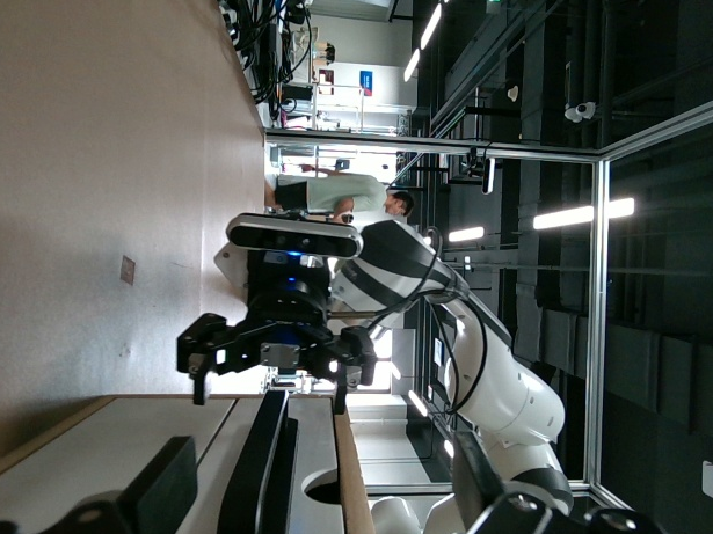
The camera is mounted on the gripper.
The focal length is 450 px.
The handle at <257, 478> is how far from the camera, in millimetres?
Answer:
Roughly 176 millimetres
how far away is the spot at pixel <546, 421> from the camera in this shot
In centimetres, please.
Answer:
Roughly 68.3 centimetres
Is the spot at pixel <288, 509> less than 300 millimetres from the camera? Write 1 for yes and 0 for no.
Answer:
1
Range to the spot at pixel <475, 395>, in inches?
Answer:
Roughly 25.2 inches
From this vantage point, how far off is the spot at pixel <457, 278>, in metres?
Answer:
Roughly 0.622 metres
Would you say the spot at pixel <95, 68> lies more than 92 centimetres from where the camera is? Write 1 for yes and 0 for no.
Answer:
0
